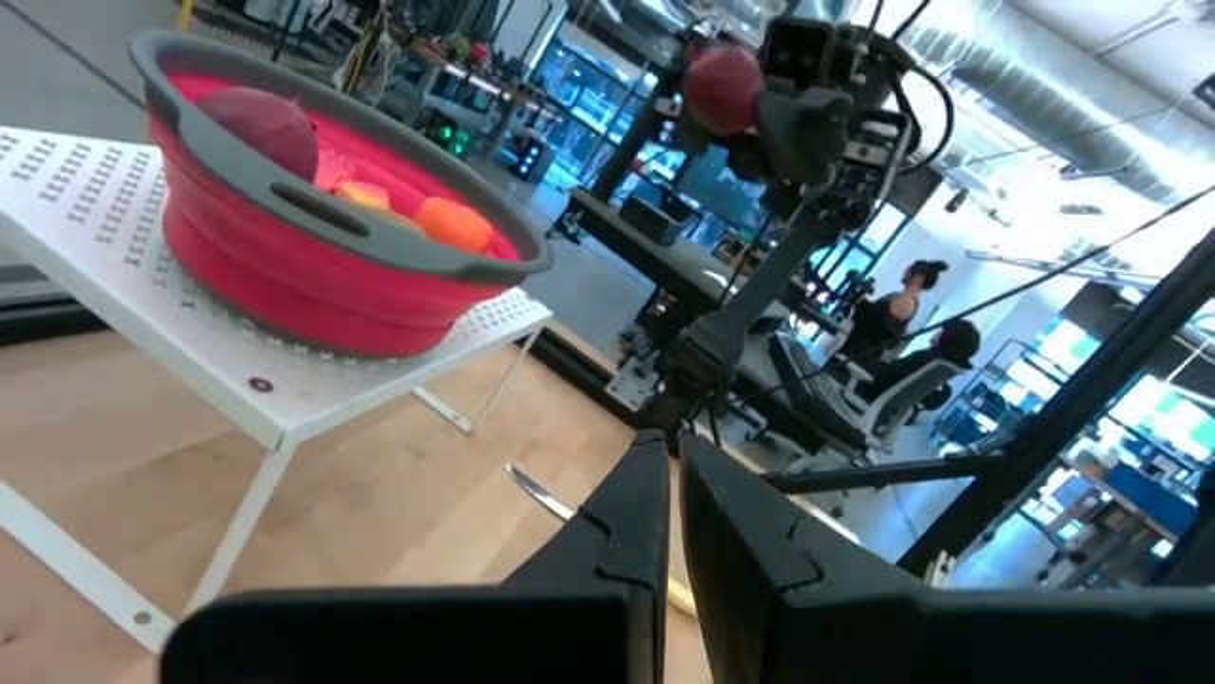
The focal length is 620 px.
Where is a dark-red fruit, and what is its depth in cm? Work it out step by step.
Pixel: (722, 86)
Endpoints: (724, 44), (724, 135)
Apparent size = 135 - 44 = 91 px
True size: about 5.1 cm
Distance = focal length * true size / apparent size = 620 * 5.1 / 91 = 34.7 cm
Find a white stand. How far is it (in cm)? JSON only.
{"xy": [287, 382], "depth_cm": 24.8}
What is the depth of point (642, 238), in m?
1.277
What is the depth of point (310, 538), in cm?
36.4
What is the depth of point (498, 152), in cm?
526.4
